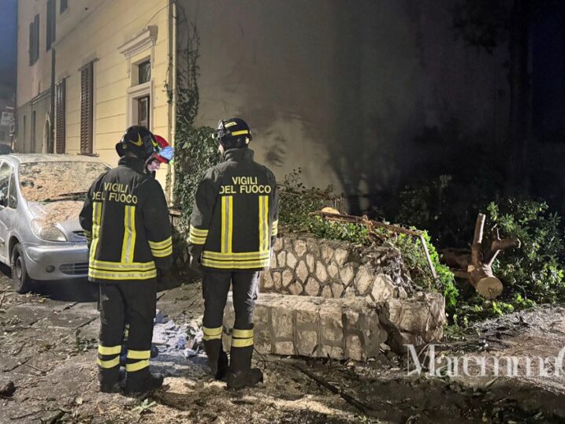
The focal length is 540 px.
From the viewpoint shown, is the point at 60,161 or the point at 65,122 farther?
the point at 65,122

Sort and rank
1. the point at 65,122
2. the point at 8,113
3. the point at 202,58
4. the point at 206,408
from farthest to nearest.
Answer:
the point at 8,113, the point at 65,122, the point at 202,58, the point at 206,408

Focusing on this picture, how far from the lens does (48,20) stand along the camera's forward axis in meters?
16.8

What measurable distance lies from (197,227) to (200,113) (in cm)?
489

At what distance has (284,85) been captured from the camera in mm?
9305

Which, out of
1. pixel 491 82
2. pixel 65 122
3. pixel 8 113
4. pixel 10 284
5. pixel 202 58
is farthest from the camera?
pixel 8 113

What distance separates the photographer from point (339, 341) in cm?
465

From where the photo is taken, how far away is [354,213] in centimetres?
1009

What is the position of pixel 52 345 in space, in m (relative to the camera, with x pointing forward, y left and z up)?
(5.04, 2.15, -1.25)

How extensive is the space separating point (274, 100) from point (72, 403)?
6.44 meters

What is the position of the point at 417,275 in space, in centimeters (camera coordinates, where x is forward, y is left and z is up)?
(554, -140, -66)

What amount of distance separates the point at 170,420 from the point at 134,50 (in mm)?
7783

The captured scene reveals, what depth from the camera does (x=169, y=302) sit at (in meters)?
6.51

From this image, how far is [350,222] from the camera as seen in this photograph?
242 inches

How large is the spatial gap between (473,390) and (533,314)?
2637mm

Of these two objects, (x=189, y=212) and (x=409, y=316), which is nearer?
(x=409, y=316)

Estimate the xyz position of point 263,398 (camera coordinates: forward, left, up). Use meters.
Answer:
(3.93, 0.14, -1.36)

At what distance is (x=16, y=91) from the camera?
77.9 feet

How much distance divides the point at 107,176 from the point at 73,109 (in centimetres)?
1112

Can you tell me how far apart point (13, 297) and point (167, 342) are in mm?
2652

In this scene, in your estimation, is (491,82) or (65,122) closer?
(491,82)

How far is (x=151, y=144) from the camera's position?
13.2ft

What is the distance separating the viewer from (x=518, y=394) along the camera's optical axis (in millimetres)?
3976
